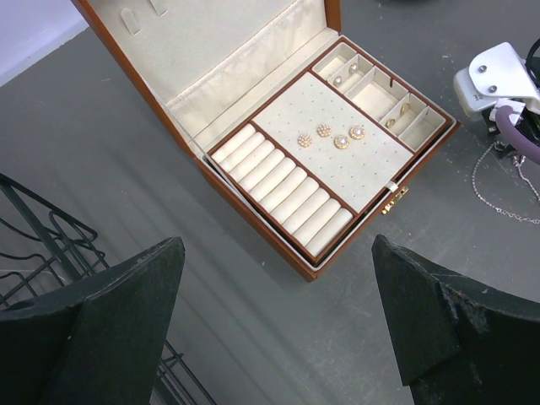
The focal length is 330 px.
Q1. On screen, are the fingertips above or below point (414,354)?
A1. above

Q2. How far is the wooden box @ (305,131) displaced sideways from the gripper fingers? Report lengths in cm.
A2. 2.9 cm right

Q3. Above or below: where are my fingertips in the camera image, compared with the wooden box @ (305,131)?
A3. below

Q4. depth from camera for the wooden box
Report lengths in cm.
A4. 34.9 cm

